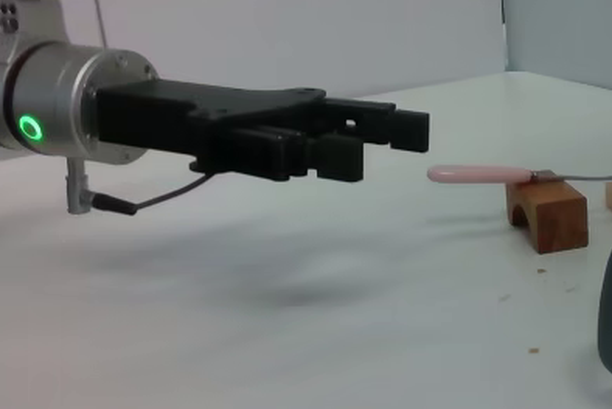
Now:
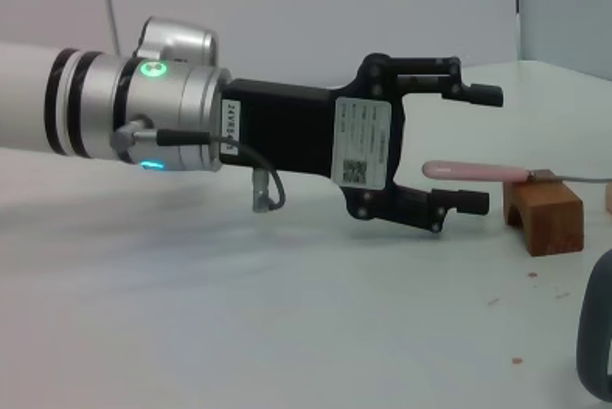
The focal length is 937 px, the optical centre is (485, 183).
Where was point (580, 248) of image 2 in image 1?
[585, 243]
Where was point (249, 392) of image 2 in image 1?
[274, 391]
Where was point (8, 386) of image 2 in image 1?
[34, 395]
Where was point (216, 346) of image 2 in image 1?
[237, 349]
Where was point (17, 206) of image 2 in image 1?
[23, 226]
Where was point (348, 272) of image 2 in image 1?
[359, 276]
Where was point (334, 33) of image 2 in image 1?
[325, 49]
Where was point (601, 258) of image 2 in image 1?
out of view
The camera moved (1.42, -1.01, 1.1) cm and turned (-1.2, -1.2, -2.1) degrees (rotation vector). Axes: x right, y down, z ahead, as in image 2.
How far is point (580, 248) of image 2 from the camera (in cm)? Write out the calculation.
Same point in image 1: (585, 243)
Lens distortion: small
Without the rotation = (585, 243) rotated by (1.2, 1.2, 2.1) degrees = (603, 227)
Shift in x = 603 − 580 = 23 px
Pixels from centre = 603 − 485 = 118 px
Depth = (focal length × move right − pixels from centre × move ahead) ÷ shift = (937 × 1.42 − 118 × 1.1) ÷ 23 = (1330.54 − 129.8) ÷ 23 = 1200.74 ÷ 23 = 52.2 cm
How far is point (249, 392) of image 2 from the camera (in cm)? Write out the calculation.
Same point in image 1: (274, 391)
Lens distortion: small
Without the rotation = (274, 391) rotated by (1.2, 1.2, 2.1) degrees = (288, 362)
Shift in x = 288 − 249 = 39 px
Pixels from centre = 288 − 485 = -197 px
Depth = (focal length × move right − pixels from centre × move ahead) ÷ shift = (937 × 1.42 − (-197) × 1.1) ÷ 39 = (1330.54 − (-216.7)) ÷ 39 = 1547.24 ÷ 39 = 39.7 cm
